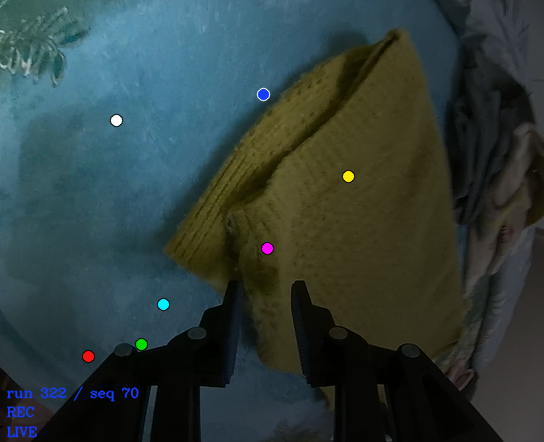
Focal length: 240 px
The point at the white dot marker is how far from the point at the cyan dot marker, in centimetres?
Around 11.9 centimeters, point to point.
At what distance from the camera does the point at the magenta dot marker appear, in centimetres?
I'd say 13.5 centimeters.
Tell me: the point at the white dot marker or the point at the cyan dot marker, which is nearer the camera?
The point at the white dot marker is in front.
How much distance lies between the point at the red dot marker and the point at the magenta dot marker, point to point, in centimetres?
Estimated: 16.2 centimeters.
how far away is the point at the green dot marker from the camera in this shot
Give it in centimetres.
14.0 centimeters.
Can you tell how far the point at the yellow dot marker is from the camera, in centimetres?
Estimated at 15.6 centimeters.
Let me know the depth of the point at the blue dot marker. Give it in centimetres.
I'd estimate 14.2 centimeters.
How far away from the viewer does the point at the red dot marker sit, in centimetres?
Depth: 12.3 centimeters.
